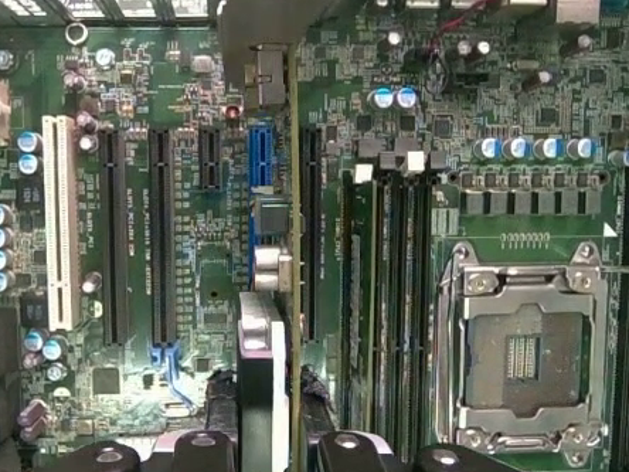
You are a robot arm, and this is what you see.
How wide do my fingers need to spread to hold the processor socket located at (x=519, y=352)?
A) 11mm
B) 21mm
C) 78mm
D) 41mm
C)

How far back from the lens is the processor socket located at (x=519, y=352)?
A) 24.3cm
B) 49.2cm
A)

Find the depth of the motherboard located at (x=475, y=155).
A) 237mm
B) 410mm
A)

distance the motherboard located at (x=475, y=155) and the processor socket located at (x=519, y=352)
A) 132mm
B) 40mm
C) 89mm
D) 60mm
C)

